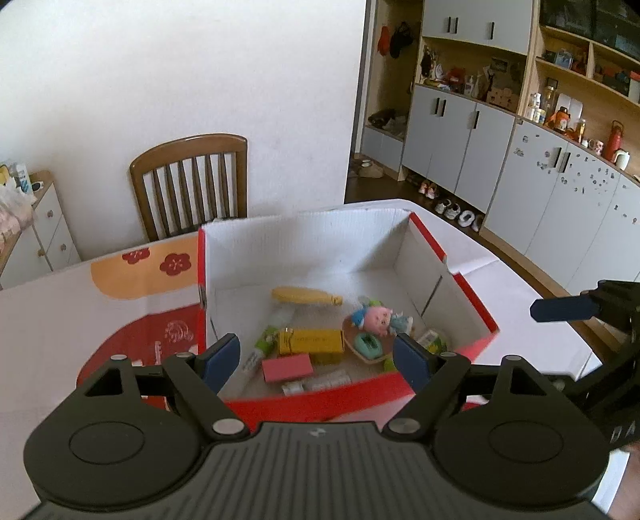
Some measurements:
camera depth of the spot at column 233, row 327 (centimetres): 36
the spot at column 280, row 163 depth (centimetres): 122
farther from viewpoint the spot at column 483, row 332 vs the spot at column 261, row 355: spot at column 261, row 355
the spot at column 255, row 148 depth estimate (centimetres): 112
the spot at column 520, row 337 minus the spot at column 469, row 317 depth (centimetres): 8
point-to-point distance the spot at column 233, row 327–the spot at column 483, row 332 (centimetres): 29
